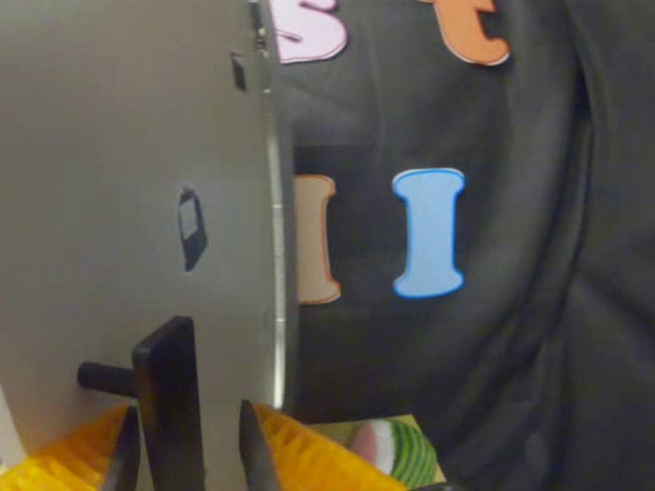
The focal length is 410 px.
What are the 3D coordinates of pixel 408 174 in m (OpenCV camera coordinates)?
(0.172, -0.160, 0.819)

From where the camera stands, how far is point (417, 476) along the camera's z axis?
56.2 cm

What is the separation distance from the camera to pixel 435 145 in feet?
2.629

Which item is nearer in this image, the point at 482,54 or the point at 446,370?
the point at 482,54

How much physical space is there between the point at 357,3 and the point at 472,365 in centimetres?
94.6

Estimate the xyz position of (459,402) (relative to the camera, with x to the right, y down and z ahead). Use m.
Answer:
(0.365, 0.438, 0.943)

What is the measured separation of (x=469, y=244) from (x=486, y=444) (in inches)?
26.00

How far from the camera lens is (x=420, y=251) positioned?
2.812 feet

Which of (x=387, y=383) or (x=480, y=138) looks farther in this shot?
(x=387, y=383)

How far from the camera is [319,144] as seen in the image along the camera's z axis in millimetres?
814

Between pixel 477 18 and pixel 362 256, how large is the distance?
2.155 ft

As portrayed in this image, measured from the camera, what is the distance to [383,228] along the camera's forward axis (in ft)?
2.791

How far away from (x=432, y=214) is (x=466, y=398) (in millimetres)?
531

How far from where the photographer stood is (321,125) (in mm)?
805

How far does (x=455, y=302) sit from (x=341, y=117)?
504 millimetres

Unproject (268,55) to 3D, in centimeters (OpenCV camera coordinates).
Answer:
(-4.8, -23.3, 39.6)

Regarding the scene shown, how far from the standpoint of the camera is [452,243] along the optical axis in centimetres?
84.7

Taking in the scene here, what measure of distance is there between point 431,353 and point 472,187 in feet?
1.394

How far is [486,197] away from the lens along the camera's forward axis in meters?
0.817

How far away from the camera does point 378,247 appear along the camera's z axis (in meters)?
0.861

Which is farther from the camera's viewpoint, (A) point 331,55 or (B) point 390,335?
(B) point 390,335
